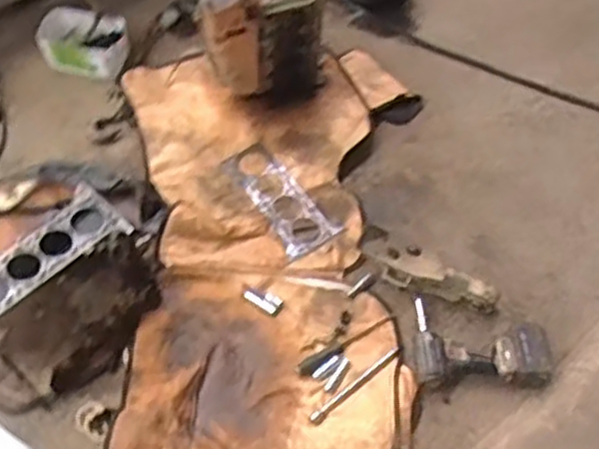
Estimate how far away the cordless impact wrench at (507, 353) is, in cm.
153.8
